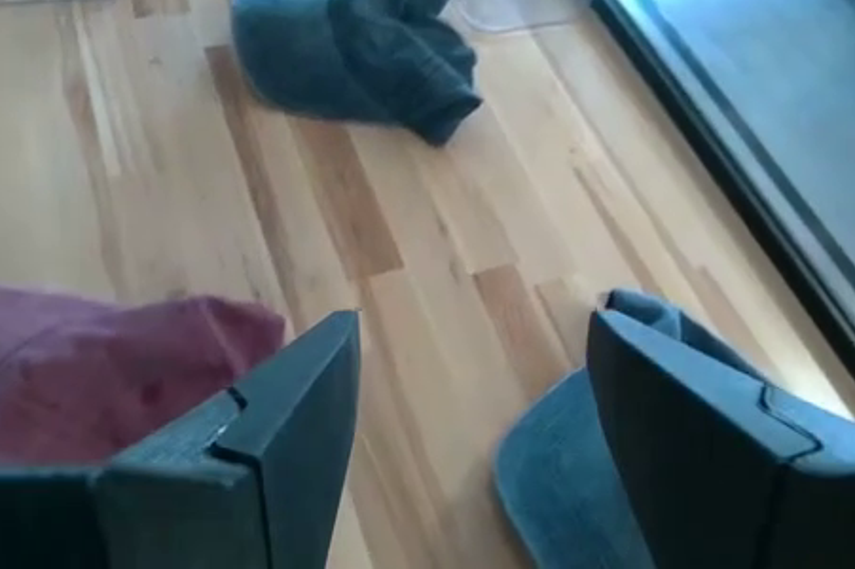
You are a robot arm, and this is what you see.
Question: whats the distance to the hat near 353,55 from the gripper fingers
Report lengths in inches.
Answer: roughly 15.6 in

Question: Is the brim near 560,486 left or right of the gripper, and by how much (inches)?
Answer: right: 2.5 in

Question: In the wrist camera image, does the gripper need to move up or down to point straight at the brim near 560,486?
Answer: down

Question: In the approach direction, what's the distance between the fingertips and the brim near 560,486 (inches)?
Answer: roughly 6.9 in

